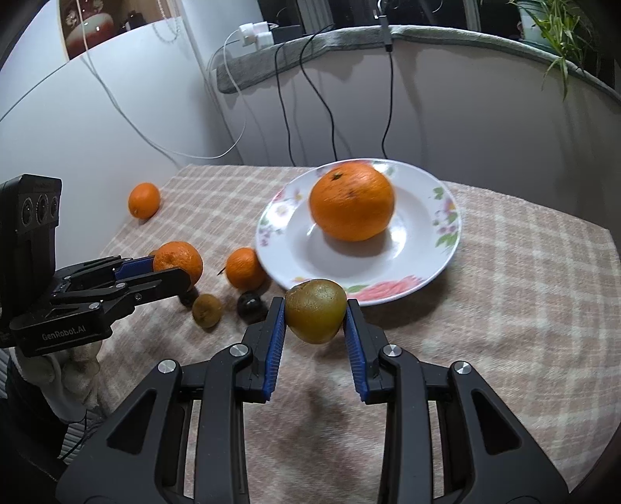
Taking error as where the robot ended minus where it should be, in image x increasing rightward: if it should be at the large orange at (352, 200) but ended at the dark fruit at (251, 308), is the error negative or positive?
Negative.
If the large orange at (352, 200) and the dark fruit at (251, 308) were accidentally swapped, on which side of the dark fruit at (251, 308) would the large orange at (352, 200) then be, left or right?
Left.
